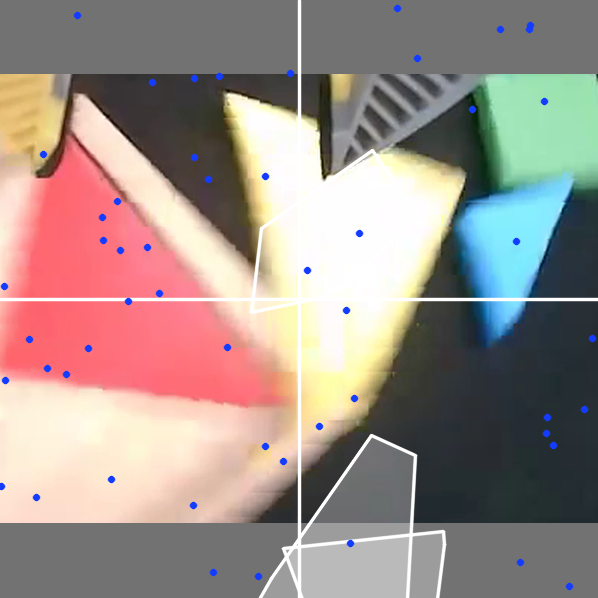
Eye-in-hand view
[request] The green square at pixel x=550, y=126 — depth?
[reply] The green square at pixel x=550, y=126 appears at a camera distance of 18.8 centimetres.
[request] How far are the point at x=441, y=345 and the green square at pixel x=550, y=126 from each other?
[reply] The segment joining the point at x=441, y=345 and the green square at pixel x=550, y=126 has a length of 6.8 centimetres.
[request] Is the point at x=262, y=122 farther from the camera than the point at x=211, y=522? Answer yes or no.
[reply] yes
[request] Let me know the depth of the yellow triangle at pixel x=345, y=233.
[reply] The estimated depth of the yellow triangle at pixel x=345, y=233 from the camera is 18.0 centimetres.
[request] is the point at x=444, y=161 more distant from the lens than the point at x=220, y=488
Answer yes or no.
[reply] yes
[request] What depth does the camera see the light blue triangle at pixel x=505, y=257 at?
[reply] The depth of the light blue triangle at pixel x=505, y=257 is 17.9 centimetres.
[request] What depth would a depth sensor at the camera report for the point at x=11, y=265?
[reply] The estimated depth of the point at x=11, y=265 from the camera is 16.7 centimetres.
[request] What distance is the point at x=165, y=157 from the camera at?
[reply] The depth of the point at x=165, y=157 is 18.2 centimetres.
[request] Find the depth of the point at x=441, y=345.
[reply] The point at x=441, y=345 sits 17.9 centimetres from the camera.
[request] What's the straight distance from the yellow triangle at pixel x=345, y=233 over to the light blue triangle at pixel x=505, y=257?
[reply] The estimated distance from the light blue triangle at pixel x=505, y=257 to the yellow triangle at pixel x=345, y=233 is 4.2 centimetres.
